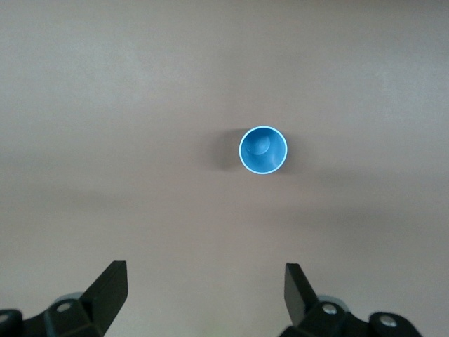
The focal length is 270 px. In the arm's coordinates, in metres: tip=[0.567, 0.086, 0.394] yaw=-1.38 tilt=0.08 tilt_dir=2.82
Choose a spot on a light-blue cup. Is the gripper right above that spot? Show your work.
Light-blue cup: at (262, 149)
Where the gripper would land: (226, 162)
Error right in the image ≈ 0.072 m
Error up in the image ≈ 0.027 m
Image right, in the arm's axes = (cos(yaw), sin(yaw)) = (cos(-1.38), sin(-1.38)) = (0.190, -0.982)
Image up, in the arm's axes = (-sin(yaw), cos(yaw)) = (0.982, 0.190)
Move = error right × image right + error up × image up = 0.072 × (0.190, -0.982) + 0.027 × (0.982, 0.190) = (0.040, -0.066) m
Goal = tip + move = (0.567, 0.086) + (0.040, -0.066) = (0.607, 0.020) m
Distance to move = √(0.040² + (-0.066)²) = 0.077 m
Lined up (within 0.02 m)? 0.077 ≥ 0.02, so no
